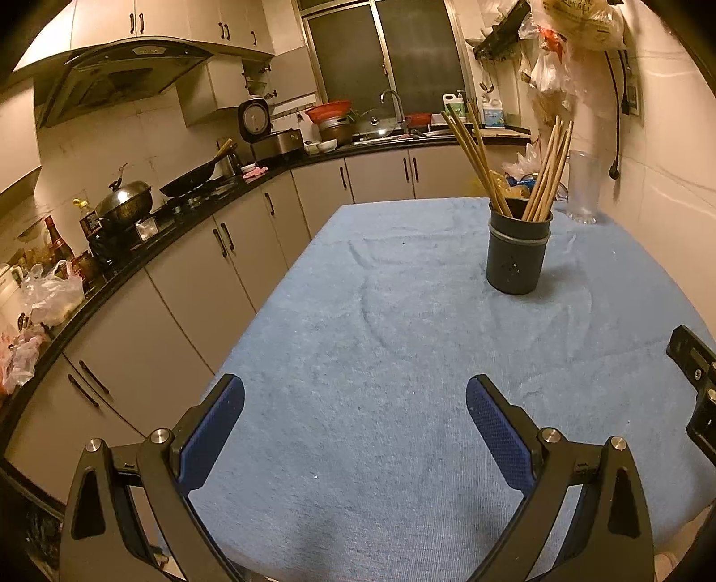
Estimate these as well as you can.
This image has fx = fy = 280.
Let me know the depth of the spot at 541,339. It's roughly 0.24 m from the lens.
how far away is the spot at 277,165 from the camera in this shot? Maybe 1.47 m.
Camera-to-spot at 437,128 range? The spot at 437,128 sits about 1.61 m away.
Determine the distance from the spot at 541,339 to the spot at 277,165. It's about 1.63 m.
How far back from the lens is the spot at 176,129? Estimated at 1.15 m.
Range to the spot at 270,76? Estimated at 1.55 m.
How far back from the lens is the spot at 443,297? Maybe 0.33 m.
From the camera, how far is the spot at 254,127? Somewhere near 1.46 m.
